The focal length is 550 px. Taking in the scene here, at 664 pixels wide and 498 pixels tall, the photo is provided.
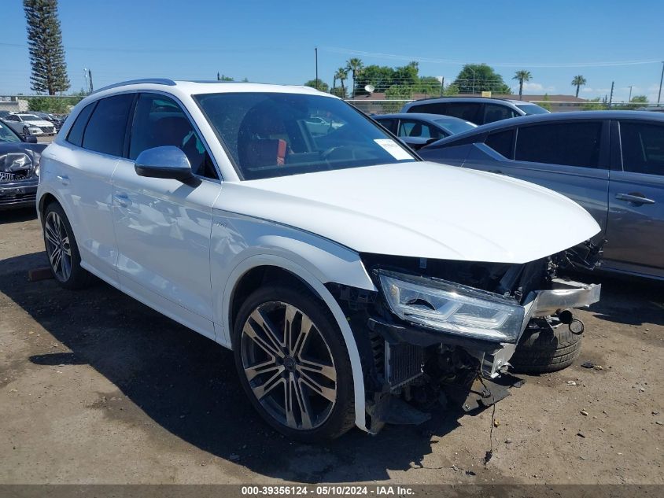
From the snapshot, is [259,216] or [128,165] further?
[128,165]

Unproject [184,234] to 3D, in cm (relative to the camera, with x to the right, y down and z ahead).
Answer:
(-87, -9, 325)

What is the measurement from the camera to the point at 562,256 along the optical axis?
297 centimetres

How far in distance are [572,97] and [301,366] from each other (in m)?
53.3

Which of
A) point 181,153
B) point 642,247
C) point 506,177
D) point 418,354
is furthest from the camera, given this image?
point 642,247

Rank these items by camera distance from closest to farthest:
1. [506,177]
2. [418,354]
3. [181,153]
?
[418,354] → [181,153] → [506,177]

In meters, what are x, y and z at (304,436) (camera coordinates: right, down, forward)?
(-0.14, 0.96, 2.83)

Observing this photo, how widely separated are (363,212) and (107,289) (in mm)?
3569

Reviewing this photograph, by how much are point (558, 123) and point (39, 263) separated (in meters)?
5.68

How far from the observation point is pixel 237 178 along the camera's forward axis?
10.0 ft

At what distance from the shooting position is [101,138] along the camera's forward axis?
441 cm

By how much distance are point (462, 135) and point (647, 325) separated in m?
2.66

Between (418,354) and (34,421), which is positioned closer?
(418,354)

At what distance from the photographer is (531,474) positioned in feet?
8.78

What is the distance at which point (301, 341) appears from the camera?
2.73m

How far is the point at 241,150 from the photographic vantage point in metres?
3.23

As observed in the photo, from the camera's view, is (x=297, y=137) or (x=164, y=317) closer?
(x=297, y=137)

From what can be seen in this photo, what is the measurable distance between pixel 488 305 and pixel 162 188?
210cm

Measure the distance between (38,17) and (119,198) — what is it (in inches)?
2817

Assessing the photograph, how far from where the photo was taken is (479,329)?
233 centimetres

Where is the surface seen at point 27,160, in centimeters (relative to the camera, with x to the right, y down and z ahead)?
(-469, -136, 850)

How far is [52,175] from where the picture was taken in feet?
16.1

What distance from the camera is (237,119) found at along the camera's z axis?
3396mm
